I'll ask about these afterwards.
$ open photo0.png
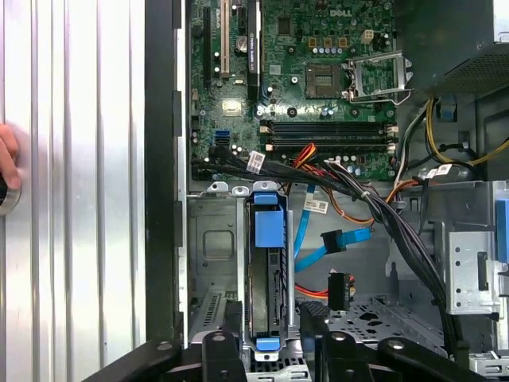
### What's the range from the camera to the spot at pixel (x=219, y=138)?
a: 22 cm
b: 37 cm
b: 37 cm

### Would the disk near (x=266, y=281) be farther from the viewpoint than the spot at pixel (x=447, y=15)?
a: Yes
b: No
b: No

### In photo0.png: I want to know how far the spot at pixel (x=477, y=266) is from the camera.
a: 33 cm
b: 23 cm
b: 23 cm

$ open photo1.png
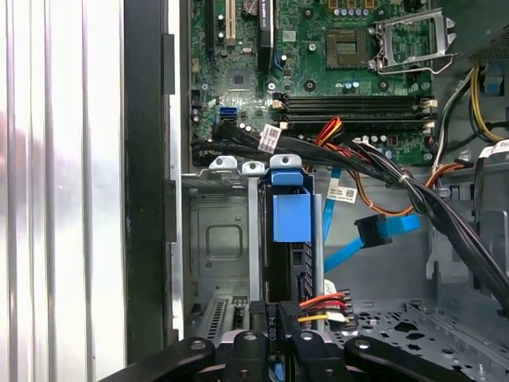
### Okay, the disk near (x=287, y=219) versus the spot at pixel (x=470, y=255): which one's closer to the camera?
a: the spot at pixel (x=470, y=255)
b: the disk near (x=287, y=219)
b: the disk near (x=287, y=219)

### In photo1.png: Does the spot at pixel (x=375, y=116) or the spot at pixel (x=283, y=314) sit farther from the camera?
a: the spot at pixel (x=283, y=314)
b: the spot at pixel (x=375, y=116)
b: the spot at pixel (x=375, y=116)

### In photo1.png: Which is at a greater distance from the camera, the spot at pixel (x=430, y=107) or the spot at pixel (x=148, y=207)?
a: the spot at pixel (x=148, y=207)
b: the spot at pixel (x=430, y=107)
b: the spot at pixel (x=430, y=107)

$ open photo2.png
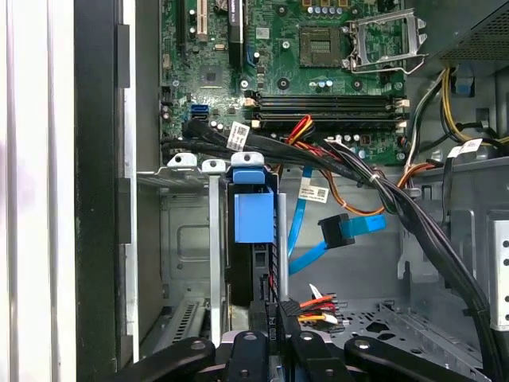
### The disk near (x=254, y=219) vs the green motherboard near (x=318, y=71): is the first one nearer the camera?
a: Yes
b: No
a: Yes

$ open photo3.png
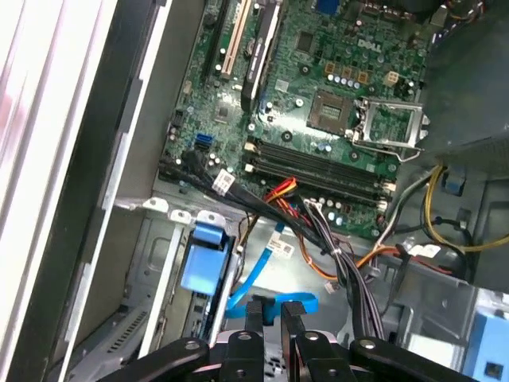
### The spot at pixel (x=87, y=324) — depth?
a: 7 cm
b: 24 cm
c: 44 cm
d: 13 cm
b: 24 cm

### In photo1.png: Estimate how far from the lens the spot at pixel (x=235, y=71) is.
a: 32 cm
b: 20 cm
a: 32 cm

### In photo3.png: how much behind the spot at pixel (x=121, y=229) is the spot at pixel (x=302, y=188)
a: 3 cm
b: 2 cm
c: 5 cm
c: 5 cm

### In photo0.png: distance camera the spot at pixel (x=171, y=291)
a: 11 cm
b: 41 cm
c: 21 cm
c: 21 cm

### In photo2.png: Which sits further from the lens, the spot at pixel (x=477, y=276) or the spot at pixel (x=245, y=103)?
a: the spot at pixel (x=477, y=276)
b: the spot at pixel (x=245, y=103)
b: the spot at pixel (x=245, y=103)

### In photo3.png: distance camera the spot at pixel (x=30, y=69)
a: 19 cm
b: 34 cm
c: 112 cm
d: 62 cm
b: 34 cm

